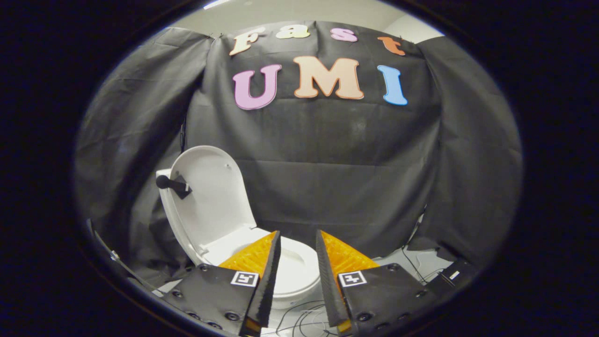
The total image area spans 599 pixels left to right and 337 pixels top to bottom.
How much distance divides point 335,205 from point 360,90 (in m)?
0.713

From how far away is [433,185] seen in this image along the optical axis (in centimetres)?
69.2

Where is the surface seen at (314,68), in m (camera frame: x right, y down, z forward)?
(0.062, -0.634, 0.609)

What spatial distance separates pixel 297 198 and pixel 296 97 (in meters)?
0.611

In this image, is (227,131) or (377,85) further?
(227,131)

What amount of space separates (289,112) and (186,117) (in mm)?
704

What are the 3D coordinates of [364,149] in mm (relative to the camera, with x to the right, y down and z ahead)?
(313, -149, 719)

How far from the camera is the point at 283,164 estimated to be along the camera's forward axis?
0.797m

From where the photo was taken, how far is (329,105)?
67.6cm

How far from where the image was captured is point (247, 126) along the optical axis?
2.506 ft

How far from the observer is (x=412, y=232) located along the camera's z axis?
2.521 feet

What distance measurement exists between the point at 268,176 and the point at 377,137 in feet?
2.063

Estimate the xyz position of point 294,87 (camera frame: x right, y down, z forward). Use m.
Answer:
(-0.041, -0.511, 0.664)

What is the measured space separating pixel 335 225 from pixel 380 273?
82.8 centimetres

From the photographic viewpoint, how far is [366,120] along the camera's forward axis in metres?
0.676

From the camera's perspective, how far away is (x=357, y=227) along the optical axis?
807mm

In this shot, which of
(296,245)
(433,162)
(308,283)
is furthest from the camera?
(433,162)

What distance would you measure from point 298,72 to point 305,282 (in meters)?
1.002

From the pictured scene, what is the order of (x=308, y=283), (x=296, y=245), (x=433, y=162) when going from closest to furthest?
(x=308, y=283) → (x=296, y=245) → (x=433, y=162)

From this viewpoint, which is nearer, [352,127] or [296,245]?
[296,245]

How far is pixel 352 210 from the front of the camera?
2.620ft

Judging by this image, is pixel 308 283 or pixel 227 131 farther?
pixel 227 131

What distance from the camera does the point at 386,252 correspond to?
80.0 cm
